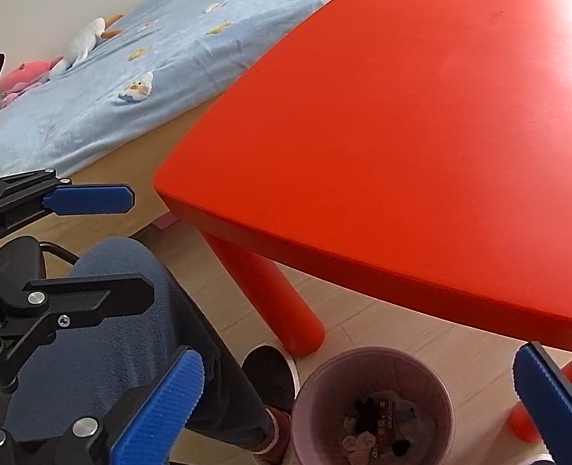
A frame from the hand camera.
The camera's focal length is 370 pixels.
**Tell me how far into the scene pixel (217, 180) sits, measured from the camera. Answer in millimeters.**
I'd say 345 mm.

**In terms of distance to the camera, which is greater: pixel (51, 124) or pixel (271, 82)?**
pixel (51, 124)

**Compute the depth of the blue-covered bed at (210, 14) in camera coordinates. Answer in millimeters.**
973 mm.

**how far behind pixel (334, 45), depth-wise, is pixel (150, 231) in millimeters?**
Pixel (150, 231) sits 673 mm further back.

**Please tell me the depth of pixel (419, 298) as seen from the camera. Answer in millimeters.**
Close to 232 mm.

